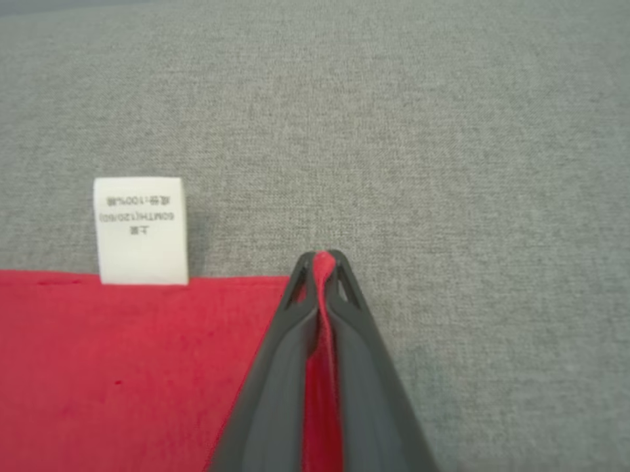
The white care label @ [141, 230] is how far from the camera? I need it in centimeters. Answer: Approx. 9.7 centimeters.
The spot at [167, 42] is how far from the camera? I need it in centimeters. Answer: Approx. 15.8 centimeters.
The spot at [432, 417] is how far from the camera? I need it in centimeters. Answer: Approx. 8.8 centimeters.
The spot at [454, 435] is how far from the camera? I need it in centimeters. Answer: Approx. 8.7 centimeters.
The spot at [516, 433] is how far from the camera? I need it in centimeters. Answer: Approx. 8.7 centimeters.
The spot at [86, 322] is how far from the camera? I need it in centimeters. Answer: Approx. 9.6 centimeters.
